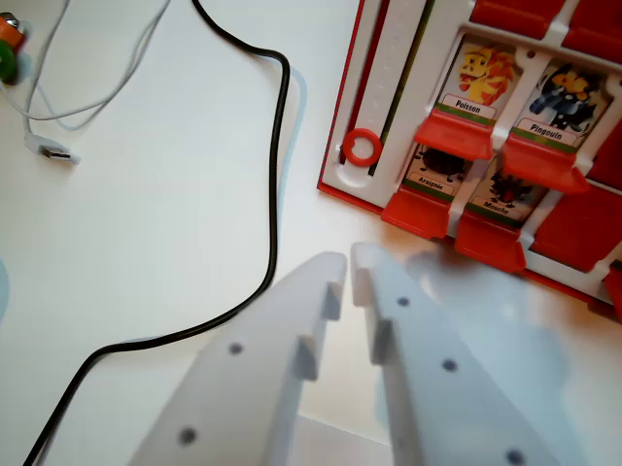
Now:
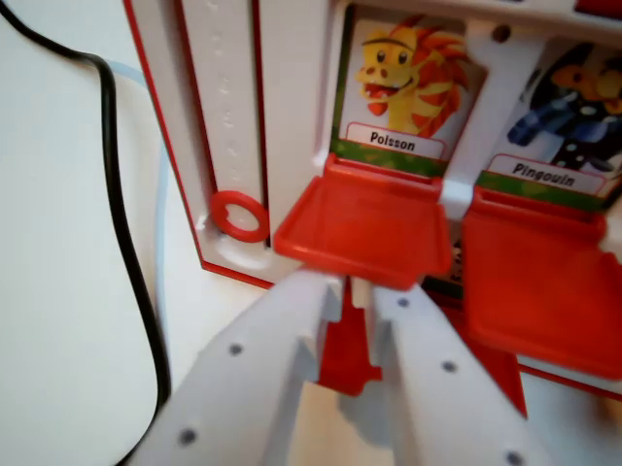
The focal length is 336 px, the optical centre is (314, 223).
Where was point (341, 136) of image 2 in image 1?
[439, 101]
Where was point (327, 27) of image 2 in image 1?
[453, 41]
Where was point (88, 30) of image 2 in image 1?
[260, 33]
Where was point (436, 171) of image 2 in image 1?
[490, 124]
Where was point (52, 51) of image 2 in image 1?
[232, 42]
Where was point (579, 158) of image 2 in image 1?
[564, 123]
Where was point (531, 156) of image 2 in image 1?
[540, 120]
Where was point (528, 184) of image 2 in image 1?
[538, 137]
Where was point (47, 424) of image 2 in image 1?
[178, 284]
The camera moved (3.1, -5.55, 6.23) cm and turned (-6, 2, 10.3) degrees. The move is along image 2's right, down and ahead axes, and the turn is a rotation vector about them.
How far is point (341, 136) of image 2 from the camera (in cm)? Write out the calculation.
Match in image 1: (439, 101)
Lens distortion: small
With the camera's turn undone = (439, 101) rotated by (6, -2, -10.3) degrees = (404, 41)
Parallax in y = 41 - 136 = -95 px
Pixels from centre = 41 - 223 = -182 px
Depth = (focal length * move down - pixels from centre * move ahead) / parallax = (336 * (-5.55) - (-182) * 6.23) / (-95) = (-1864.8 - (-1133.86)) / (-95) = -730.94 / (-95) = 7.7 cm
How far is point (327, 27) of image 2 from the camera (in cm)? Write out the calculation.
Match in image 1: (453, 41)
Lens distortion: small
With the camera's turn undone = (453, 41) rotated by (6, -2, -10.3) degrees = (409, -27)
Parallax in x = 409 - 327 = 82 px
Pixels from centre = 409 - 314 = 95 px
Depth = (focal length * move right - pixels from centre * move ahead) / parallax = (336 * 3.1 - 95 * 6.23) / 82 = (1041.6 - 591.85) / 82 = 449.75 / 82 = 5.5 cm
